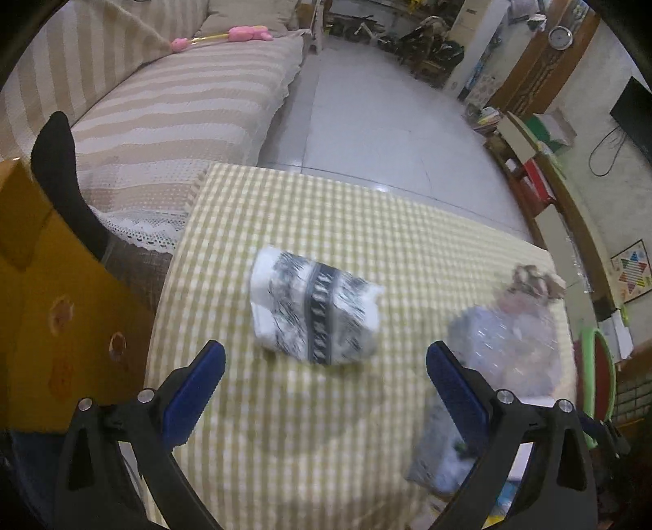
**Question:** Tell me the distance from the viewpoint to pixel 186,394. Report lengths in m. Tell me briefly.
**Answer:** Roughly 0.070 metres.

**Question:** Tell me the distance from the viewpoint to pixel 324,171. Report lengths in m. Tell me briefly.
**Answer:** Roughly 0.906 metres.

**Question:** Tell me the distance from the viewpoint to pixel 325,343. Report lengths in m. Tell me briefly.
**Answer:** Roughly 0.155 metres.

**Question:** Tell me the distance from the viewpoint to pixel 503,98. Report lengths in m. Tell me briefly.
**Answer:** Roughly 1.492 metres.

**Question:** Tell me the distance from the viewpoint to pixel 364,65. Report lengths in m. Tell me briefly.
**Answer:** Roughly 1.848 metres.

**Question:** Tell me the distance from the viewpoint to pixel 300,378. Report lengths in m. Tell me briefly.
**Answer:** Roughly 0.161 metres.

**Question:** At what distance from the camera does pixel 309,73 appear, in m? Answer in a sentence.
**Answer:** I'd estimate 1.420 metres.

